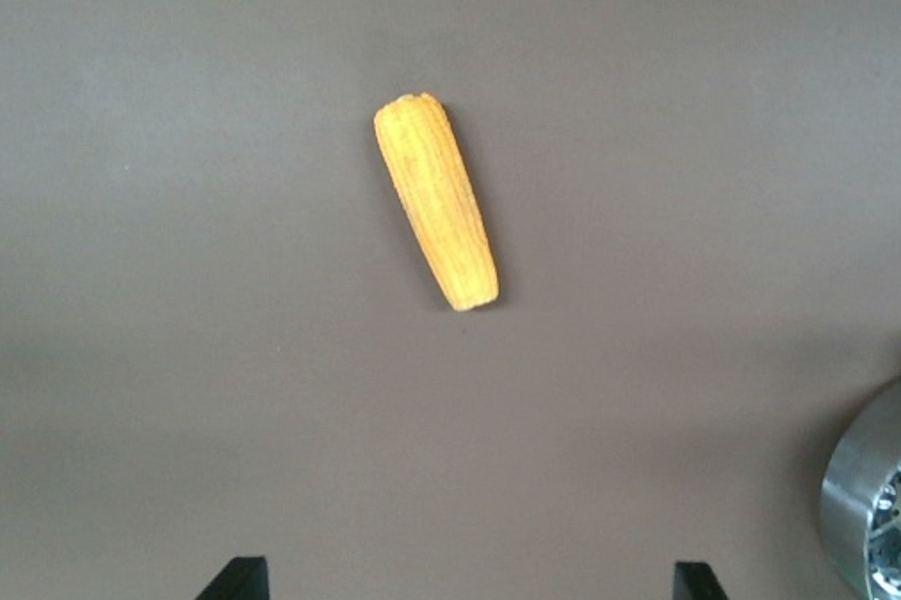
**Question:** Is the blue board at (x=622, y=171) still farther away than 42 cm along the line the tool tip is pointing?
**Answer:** I can't see the blue board here.

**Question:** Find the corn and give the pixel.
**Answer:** (x=437, y=200)

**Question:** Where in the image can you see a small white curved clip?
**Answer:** This image doesn't seem to have a small white curved clip in it.

